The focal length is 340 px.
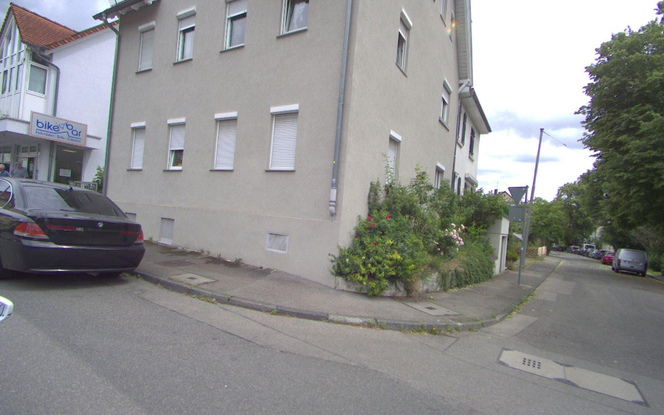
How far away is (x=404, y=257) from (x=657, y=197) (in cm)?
2394

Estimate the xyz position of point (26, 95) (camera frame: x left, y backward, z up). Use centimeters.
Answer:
(1279, -1421, 484)

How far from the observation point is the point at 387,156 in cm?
826

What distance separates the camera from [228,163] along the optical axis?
8.59 meters

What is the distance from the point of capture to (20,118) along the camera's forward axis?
554 inches

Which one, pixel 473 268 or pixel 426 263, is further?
pixel 473 268

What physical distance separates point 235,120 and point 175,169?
7.91 ft

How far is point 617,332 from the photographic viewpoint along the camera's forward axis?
6.81 m

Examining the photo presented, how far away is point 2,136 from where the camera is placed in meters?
14.5

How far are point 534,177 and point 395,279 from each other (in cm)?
1865

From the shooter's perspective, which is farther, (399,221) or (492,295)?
(492,295)

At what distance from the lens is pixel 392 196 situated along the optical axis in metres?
7.98

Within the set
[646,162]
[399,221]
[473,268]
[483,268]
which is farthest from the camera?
[646,162]

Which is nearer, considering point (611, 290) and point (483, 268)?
point (483, 268)

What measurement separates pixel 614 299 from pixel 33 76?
2384cm

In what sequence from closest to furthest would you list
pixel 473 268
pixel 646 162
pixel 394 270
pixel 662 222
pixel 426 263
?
pixel 394 270 → pixel 426 263 → pixel 473 268 → pixel 646 162 → pixel 662 222

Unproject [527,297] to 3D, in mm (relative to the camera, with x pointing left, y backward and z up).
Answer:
(-5551, -9746, -2229)

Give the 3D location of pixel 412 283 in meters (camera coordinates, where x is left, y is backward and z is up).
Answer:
(-1.62, -7.01, -1.31)

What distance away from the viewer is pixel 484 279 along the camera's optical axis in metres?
12.5

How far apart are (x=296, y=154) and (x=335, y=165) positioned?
1141mm

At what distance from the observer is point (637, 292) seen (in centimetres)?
1396

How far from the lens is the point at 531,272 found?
18.7m

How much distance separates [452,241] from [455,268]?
3.02 ft
